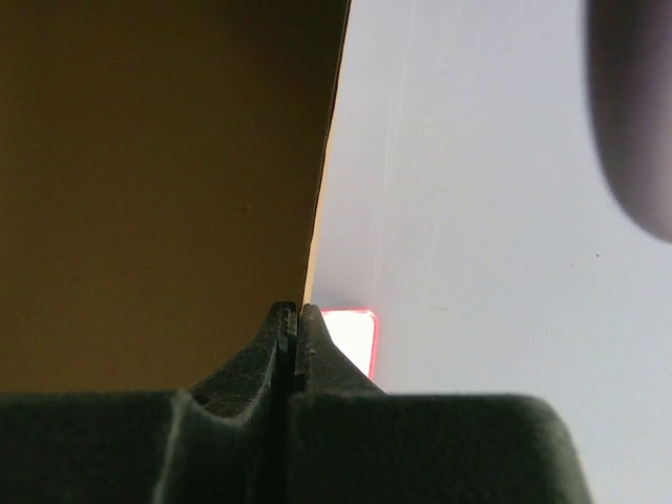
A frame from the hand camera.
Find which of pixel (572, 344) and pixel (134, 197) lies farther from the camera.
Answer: Pixel (572, 344) sits farther back.
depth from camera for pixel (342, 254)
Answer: Estimated at 58.1 cm.
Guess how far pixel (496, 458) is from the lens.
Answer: Roughly 3.0 cm from the viewpoint.
